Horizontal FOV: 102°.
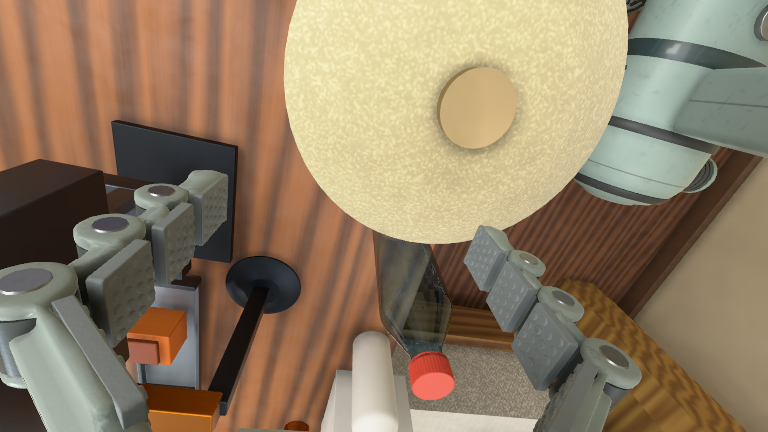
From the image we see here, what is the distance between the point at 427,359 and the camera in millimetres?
247

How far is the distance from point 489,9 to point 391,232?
5.69 inches

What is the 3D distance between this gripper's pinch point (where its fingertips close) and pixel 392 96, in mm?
68

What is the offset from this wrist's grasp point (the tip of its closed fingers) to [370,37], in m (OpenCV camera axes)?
(0.006, -0.090, 0.005)

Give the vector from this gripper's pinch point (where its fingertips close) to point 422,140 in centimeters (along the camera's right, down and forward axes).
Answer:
(3.4, -4.5, 2.6)

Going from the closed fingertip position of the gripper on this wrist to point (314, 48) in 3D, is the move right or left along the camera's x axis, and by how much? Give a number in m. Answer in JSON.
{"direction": "left", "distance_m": 0.025}

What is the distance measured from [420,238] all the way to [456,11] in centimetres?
14.3

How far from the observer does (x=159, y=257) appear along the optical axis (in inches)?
3.76

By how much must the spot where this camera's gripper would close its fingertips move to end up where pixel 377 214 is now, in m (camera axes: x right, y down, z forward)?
(0.008, -0.004, 0.067)

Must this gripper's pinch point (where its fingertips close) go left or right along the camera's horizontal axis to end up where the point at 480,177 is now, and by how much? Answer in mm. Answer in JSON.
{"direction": "right", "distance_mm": 70}

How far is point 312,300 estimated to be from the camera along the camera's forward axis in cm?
52.8

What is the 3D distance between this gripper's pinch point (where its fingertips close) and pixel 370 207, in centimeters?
6.4

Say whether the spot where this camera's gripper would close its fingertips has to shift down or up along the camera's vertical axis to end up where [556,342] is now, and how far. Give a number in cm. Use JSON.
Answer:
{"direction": "down", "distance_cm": 3.6}

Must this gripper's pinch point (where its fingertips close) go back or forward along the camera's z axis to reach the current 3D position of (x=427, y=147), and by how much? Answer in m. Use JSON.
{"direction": "forward", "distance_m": 0.028}

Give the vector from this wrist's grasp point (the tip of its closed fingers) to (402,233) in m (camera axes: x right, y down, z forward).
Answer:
(0.026, 0.010, 0.082)

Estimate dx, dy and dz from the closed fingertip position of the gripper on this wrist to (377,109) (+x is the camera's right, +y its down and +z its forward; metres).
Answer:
(0.009, -0.059, 0.016)

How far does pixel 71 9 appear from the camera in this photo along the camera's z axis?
12.87 inches

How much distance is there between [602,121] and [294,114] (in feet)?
0.641

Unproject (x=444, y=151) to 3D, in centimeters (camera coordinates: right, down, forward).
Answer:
(3.4, -3.7, 17.9)

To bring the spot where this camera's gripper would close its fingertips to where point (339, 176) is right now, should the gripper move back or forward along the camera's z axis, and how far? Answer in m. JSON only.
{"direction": "forward", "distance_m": 0.052}
